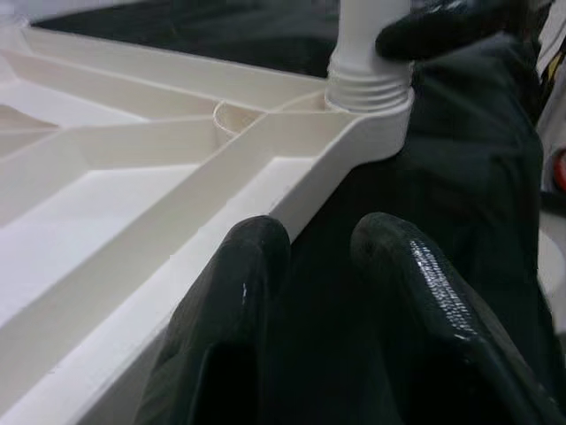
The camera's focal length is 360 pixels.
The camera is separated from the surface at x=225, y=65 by 24 centimeters.
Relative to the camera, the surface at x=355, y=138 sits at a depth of 21 centimeters.
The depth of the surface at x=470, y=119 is 25 centimeters.
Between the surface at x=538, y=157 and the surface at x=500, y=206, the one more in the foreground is the surface at x=500, y=206.
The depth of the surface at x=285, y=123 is 22 centimeters.
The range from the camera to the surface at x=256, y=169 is 21 centimeters.
